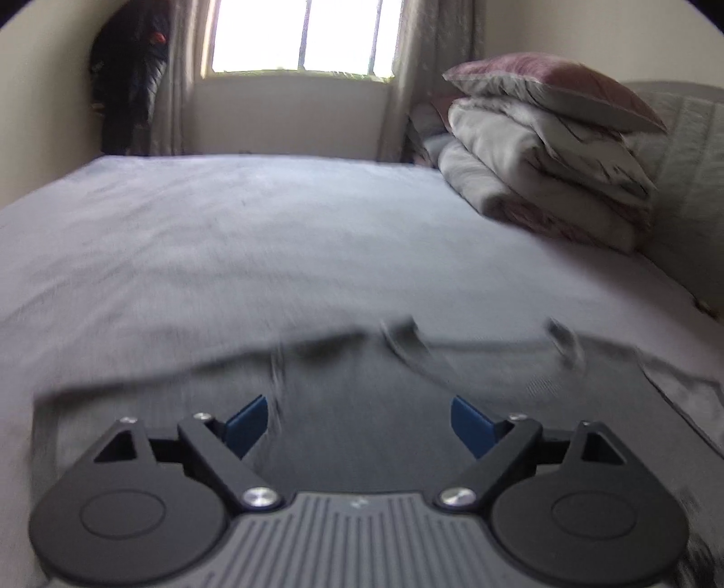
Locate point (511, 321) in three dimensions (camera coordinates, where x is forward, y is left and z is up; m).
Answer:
(0.332, -0.159, -0.003)

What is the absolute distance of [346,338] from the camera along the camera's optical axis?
263mm

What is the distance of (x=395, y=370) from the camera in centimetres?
24.1

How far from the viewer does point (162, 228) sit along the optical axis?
43.0 cm

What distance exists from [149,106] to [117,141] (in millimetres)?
302

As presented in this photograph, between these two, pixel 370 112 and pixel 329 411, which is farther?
pixel 370 112

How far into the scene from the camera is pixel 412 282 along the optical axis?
1.228 ft

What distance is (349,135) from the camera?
2020mm

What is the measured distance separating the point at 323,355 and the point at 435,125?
1.910m

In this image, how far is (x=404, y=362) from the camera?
0.251 metres

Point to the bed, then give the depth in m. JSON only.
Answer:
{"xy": [226, 234], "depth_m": 0.426}

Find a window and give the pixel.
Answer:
[303,34]

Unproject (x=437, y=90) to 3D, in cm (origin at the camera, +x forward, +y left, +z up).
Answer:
(176.3, -49.2, 145.4)

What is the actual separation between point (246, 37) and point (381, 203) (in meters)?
2.118

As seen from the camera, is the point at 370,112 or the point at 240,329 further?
the point at 370,112

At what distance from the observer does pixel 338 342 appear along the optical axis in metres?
0.257

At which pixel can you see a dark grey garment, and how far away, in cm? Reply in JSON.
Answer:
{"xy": [362, 375], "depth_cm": 23.3}

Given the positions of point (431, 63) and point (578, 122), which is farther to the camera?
point (431, 63)

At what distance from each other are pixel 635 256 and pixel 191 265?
103.9cm

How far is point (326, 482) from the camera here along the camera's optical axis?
160 millimetres
